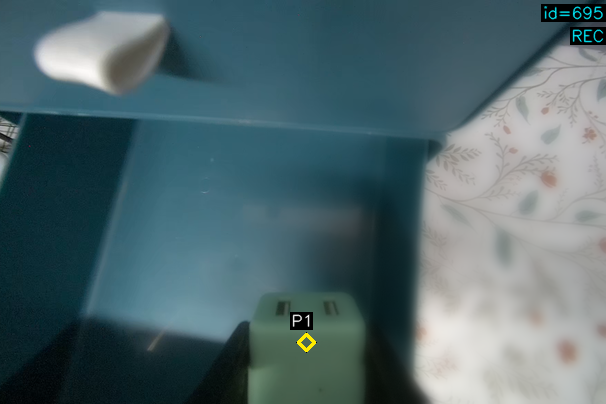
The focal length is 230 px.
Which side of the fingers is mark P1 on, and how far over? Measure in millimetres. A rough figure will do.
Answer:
2 millimetres left
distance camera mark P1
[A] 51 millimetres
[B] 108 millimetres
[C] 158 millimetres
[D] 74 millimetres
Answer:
D
